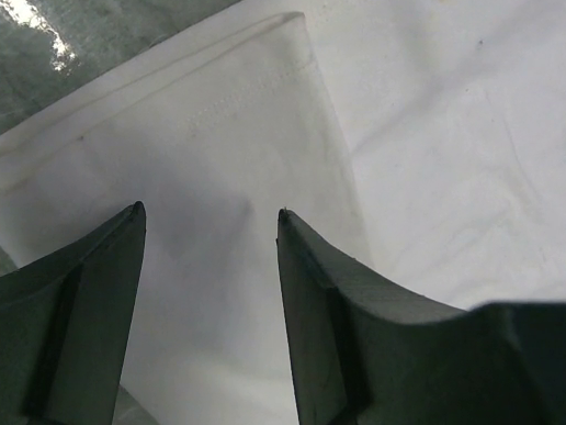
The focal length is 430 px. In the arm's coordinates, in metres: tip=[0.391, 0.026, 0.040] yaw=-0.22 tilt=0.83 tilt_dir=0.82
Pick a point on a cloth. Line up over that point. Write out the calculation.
Cloth: at (430, 56)
Going straight down, the gripper lands at: (180, 199)
Offset right in the picture: about 0.105 m
Offset up in the picture: about 0.058 m
Picture right, in the arm's axes = (cos(yaw), sin(yaw)) = (cos(-0.22), sin(-0.22)) = (0.976, -0.218)
Picture up, in the arm's axes = (-sin(yaw), cos(yaw)) = (0.218, 0.976)
Move = offset right * picture right + offset up * picture up = 0.105 * (0.976, -0.218) + 0.058 * (0.218, 0.976) = (0.115, 0.034) m
New position = tip + move = (0.391, 0.026) + (0.115, 0.034) = (0.506, 0.060) m
Length of the move = sqrt(0.115^2 + 0.034^2) = 0.120 m
Lined up to begin with (within 0.02 m)? 0.120 >= 0.02, so no
